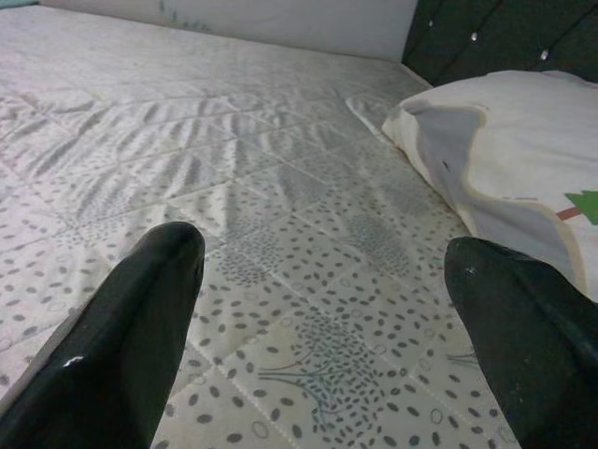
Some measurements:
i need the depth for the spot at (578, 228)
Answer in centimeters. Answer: ~33 cm
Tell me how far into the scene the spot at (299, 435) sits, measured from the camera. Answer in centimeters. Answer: ~23 cm
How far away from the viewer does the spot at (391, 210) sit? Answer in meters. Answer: ~0.50 m
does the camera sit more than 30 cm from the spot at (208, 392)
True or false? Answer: false
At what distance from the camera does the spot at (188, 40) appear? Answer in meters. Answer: ~1.10 m
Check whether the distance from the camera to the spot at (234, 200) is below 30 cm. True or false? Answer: false
